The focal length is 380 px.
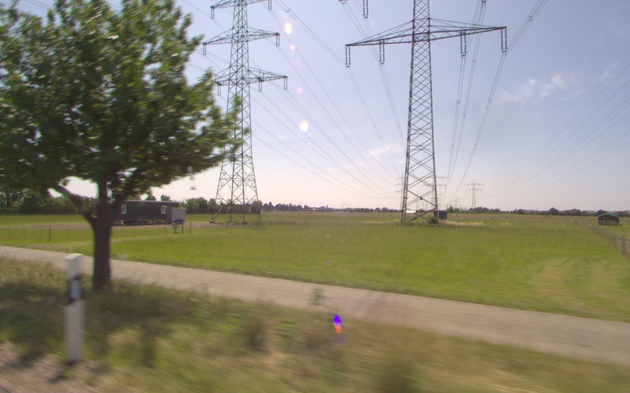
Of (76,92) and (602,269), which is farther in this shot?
(602,269)

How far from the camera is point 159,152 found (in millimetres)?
7621

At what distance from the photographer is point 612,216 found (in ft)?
245

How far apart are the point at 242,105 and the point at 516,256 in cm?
1662

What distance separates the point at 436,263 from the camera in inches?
608

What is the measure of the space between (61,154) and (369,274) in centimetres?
1000

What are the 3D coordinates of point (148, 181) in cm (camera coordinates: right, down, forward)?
(-393, -34, 905)

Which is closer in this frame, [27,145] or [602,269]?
[27,145]

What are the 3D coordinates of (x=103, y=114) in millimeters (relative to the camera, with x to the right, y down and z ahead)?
(-3741, -1397, 6827)

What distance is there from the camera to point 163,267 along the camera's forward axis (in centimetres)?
1513

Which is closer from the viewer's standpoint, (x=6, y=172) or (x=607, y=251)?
(x=6, y=172)

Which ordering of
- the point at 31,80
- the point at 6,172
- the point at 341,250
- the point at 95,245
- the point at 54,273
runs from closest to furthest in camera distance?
the point at 31,80, the point at 6,172, the point at 95,245, the point at 54,273, the point at 341,250

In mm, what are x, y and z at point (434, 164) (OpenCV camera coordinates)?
(16441, -4287, 52944)

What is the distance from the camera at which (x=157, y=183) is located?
30.3ft

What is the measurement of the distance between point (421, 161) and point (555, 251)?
31.9 m

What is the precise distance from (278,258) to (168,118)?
10667mm

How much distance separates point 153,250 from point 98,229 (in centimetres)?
1375

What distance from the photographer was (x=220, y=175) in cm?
6332

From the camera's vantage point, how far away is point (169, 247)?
22.7 metres

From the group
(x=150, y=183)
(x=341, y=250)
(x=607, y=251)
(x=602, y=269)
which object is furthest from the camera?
(x=607, y=251)

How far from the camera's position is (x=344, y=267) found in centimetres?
1523

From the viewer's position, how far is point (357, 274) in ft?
45.3

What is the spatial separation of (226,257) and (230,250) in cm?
250
